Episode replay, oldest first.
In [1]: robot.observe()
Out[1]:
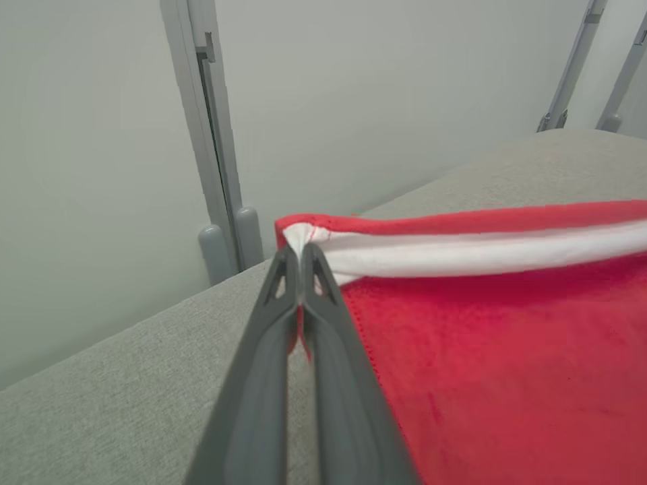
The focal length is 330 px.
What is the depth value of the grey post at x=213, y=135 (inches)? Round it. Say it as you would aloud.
Eighteen inches

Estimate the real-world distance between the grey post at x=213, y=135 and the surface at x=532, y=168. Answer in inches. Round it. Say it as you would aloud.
Sixteen inches

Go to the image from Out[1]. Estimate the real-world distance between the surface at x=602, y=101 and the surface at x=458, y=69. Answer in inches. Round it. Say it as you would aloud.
Twenty-three inches

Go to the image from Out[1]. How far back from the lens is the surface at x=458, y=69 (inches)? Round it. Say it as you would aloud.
Twenty-five inches

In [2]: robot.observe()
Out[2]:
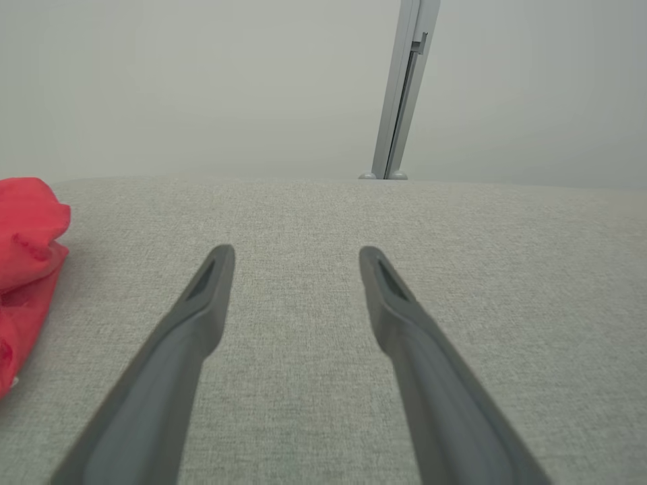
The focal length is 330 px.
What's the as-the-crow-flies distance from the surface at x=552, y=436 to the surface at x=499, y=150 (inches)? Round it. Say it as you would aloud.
Twenty-six inches

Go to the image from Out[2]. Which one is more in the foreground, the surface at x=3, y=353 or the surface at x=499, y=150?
The surface at x=3, y=353

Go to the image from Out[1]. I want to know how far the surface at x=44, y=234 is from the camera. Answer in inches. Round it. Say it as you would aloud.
Fifteen inches

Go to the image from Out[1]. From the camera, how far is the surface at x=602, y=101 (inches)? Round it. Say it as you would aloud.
Thirty-six inches

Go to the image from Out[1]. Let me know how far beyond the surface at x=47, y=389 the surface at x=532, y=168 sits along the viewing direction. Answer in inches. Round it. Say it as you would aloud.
Eight inches

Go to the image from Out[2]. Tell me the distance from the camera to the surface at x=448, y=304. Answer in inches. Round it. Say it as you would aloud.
Nine inches

